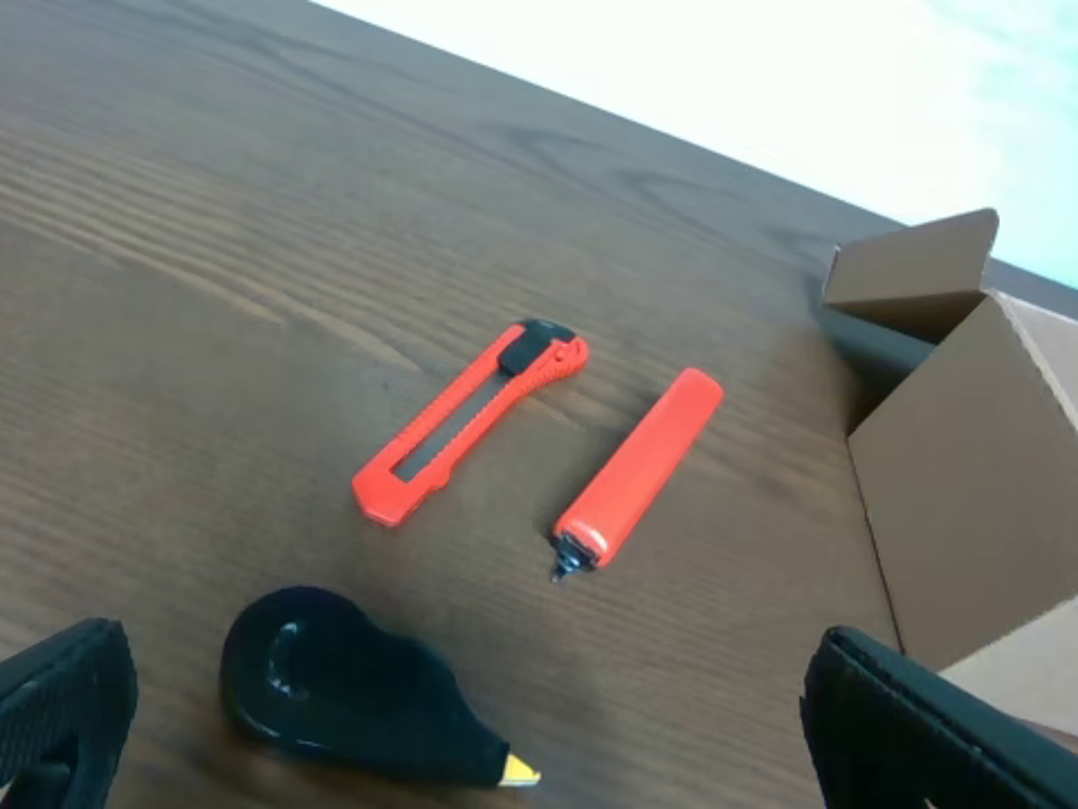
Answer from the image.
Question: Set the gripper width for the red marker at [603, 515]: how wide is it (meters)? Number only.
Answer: 0.020

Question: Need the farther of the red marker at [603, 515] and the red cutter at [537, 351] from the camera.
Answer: red cutter

